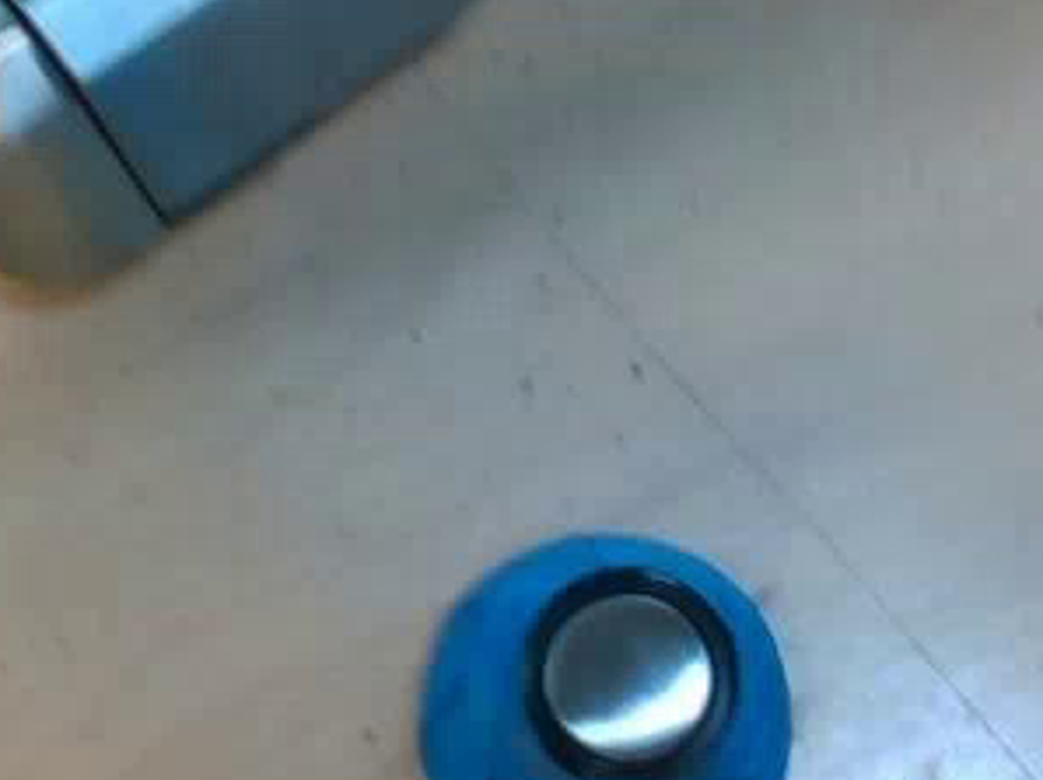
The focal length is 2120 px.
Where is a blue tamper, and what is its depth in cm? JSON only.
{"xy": [603, 715], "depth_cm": 22.8}
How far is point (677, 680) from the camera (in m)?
0.23
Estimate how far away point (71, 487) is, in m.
0.30
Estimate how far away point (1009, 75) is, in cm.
32.5
